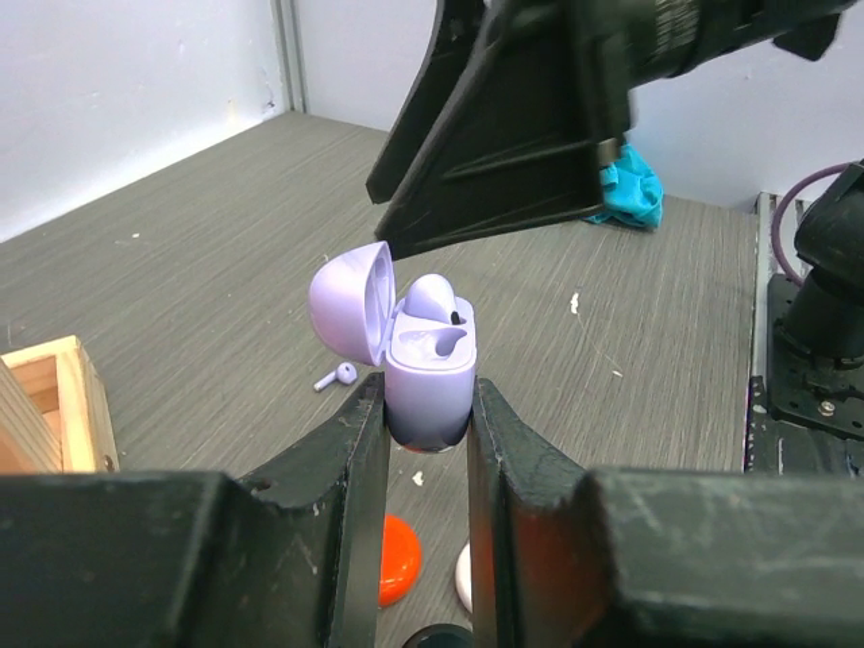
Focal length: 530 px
Operator: Wider than 2.3 centimeters? I mean the earbud located at x=429, y=300. Return JSON.
Robot: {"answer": false}
Operator: which one closer to camera, the case lid located at x=353, y=290 or the earbud located at x=429, y=300? Return JSON.
Robot: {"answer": "case lid"}
Operator: Tell me the distance from the camera to the lilac charging case located at x=427, y=357. Report lengths in cm. Round it. Return JSON.
Robot: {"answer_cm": 12}
